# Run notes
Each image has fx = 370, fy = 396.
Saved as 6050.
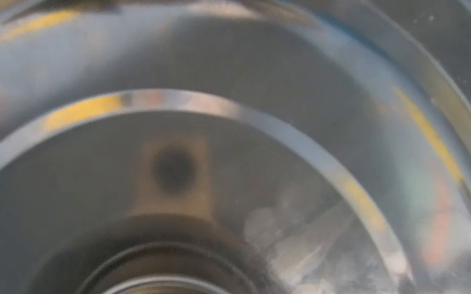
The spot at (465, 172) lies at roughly thirteen centimetres from the camera.
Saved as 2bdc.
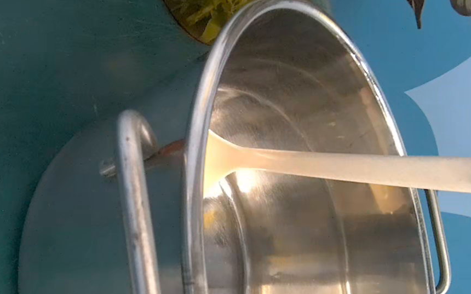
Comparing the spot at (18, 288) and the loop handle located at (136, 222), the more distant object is the spot at (18, 288).
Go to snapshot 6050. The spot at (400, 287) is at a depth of twelve centimetres.
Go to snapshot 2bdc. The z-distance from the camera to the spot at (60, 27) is twenty-seven centimetres.
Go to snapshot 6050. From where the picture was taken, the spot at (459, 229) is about thirteen centimetres away.
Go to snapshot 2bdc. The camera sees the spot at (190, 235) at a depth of ten centimetres.
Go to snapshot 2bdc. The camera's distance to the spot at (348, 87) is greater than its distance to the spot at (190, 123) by fifteen centimetres.
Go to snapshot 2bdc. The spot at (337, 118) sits twenty-nine centimetres from the camera.
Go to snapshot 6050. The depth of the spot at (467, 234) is thirteen centimetres.
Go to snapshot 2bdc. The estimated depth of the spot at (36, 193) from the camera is twenty-one centimetres.
